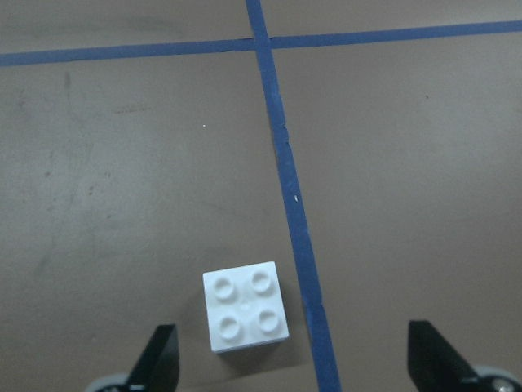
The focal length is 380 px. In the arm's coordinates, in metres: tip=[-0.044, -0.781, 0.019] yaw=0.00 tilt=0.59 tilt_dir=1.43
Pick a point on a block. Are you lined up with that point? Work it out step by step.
Block: pixel (245, 310)
Going straight down, the gripper lands at: (290, 332)
Error right in the picture: about -0.019 m
Error up in the picture: about 0.008 m
Picture right, in the arm's axes = (cos(yaw), sin(yaw)) = (cos(0.00), sin(0.00)) = (1.000, 0.000)
Picture up, in the arm's axes = (-sin(yaw), cos(yaw)) = (0.000, 1.000)
Move = error right * picture right + error up * picture up = -0.019 * (1.000, 0.000) + 0.008 * (0.000, 1.000) = (-0.019, 0.008) m
New position = tip + move = (-0.044, -0.781) + (-0.019, 0.008) = (-0.063, -0.773) m
Distance to move = sqrt((-0.019)^2 + 0.008^2) = 0.021 m
Lined up (within 0.02 m)? 0.021 >= 0.02, so no
